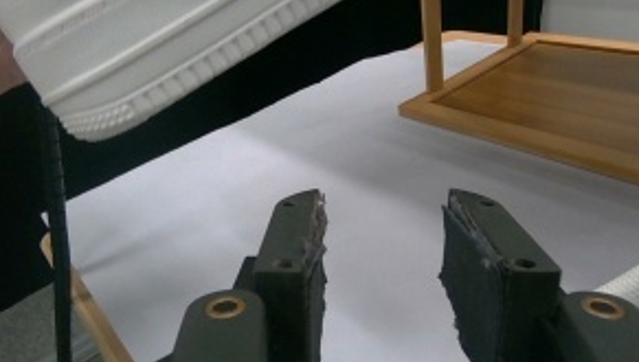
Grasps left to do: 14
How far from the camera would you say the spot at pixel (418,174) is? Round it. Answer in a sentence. The distance between the lens and the spot at pixel (418,174) is 37 cm.
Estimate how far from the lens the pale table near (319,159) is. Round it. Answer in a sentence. Looking through the camera, the pale table near (319,159) is about 42 cm away.
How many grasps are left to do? 14 grasps
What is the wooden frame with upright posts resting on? It is resting on the white surface.
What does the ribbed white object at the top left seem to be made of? It seems to be made of plastic.
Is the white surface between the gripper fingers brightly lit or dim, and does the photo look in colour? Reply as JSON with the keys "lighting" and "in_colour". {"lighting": "dim", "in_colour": true}
